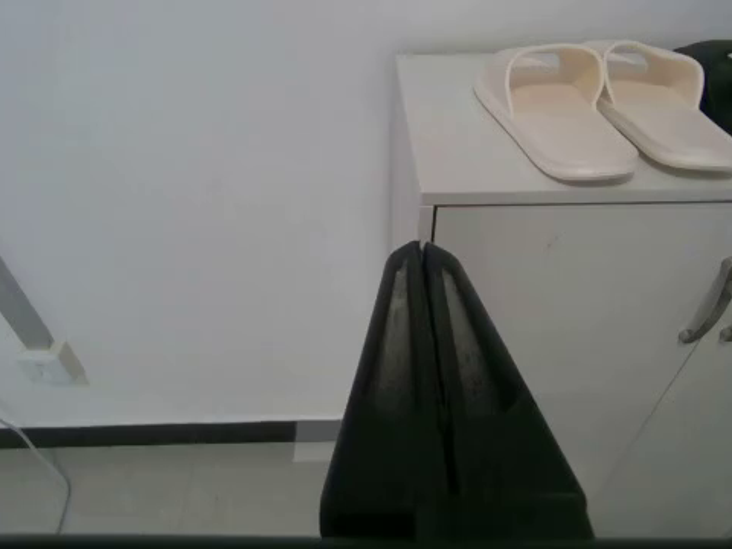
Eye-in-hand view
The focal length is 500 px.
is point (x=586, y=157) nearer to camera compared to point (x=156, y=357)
yes
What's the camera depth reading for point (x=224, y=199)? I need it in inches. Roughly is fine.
21
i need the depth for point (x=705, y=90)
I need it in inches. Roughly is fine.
13
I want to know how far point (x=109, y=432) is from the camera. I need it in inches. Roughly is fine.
31
